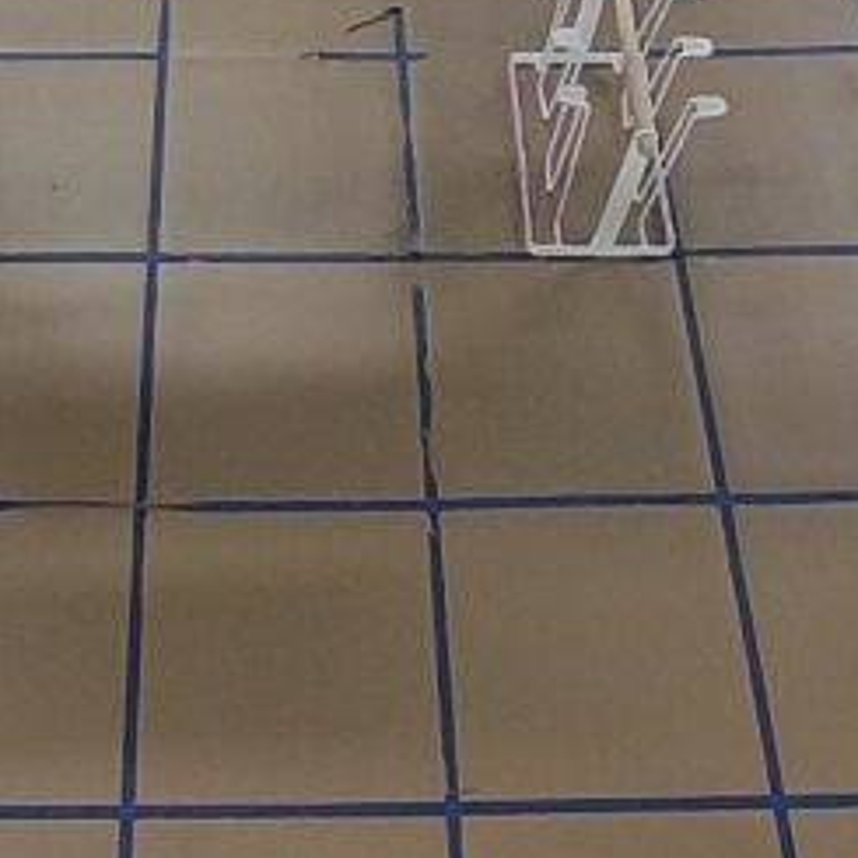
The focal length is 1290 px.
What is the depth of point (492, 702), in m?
0.979
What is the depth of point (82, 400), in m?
1.111
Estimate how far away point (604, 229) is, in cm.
117.2
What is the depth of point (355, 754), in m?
0.963
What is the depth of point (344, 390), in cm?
111.4
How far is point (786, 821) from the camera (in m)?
0.936
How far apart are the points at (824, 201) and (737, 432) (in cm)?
26.5
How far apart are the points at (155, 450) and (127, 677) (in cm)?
19.0
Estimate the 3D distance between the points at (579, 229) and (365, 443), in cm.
29.3
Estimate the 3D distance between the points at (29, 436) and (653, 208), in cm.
59.9
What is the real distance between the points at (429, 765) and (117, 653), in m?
0.251
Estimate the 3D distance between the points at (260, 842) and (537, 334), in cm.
48.3
